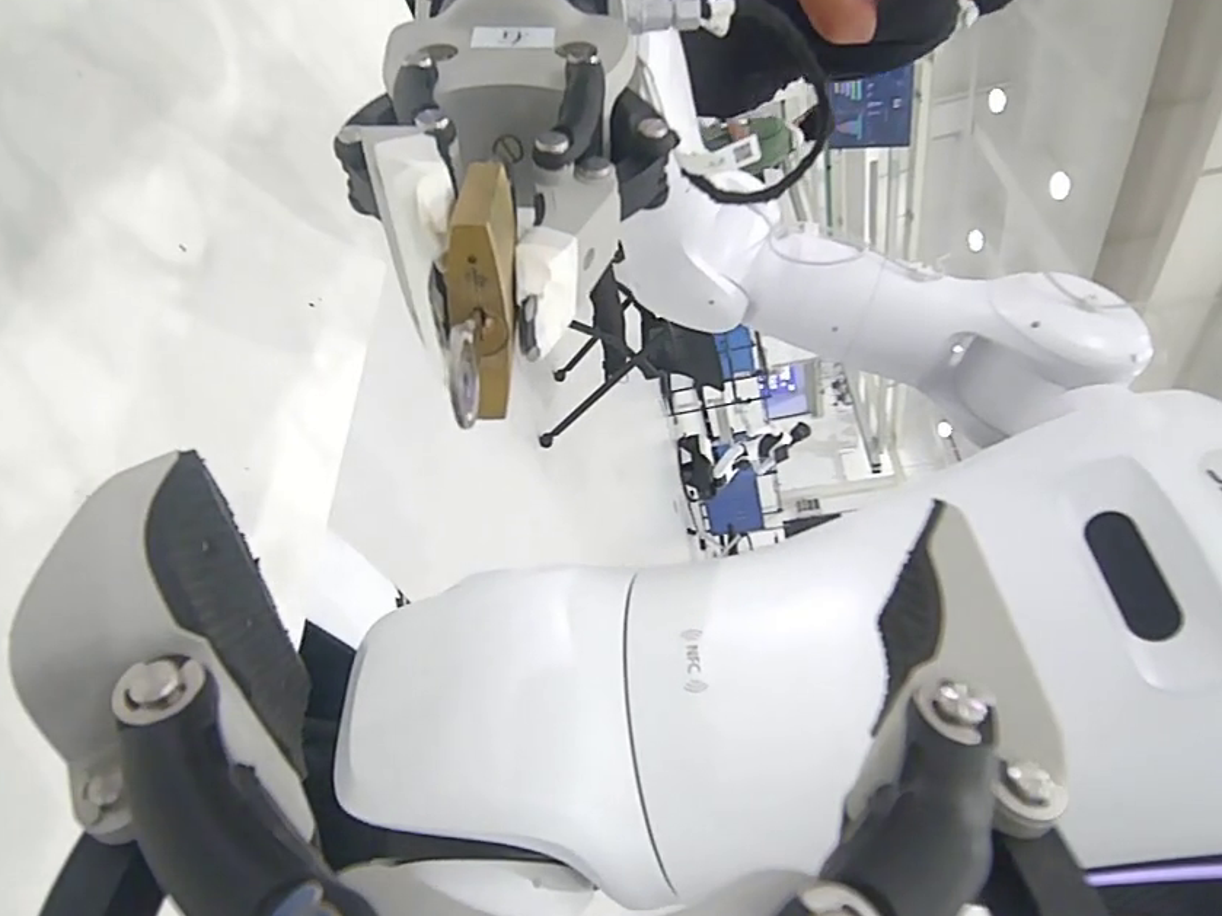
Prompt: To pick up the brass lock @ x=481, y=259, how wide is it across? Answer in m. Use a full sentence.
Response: For the brass lock @ x=481, y=259, the width is 0.014 m.

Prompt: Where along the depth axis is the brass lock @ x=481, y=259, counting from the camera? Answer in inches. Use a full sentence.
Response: In camera coordinates, the brass lock @ x=481, y=259 has a depth of 5.1 in.

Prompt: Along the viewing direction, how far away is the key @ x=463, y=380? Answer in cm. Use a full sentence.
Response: The camera is separated from the key @ x=463, y=380 by 14.3 cm.

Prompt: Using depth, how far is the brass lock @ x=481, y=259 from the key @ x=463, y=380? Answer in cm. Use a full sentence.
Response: Measured in 3D, the distance from the brass lock @ x=481, y=259 to the key @ x=463, y=380 is 2.5 cm.

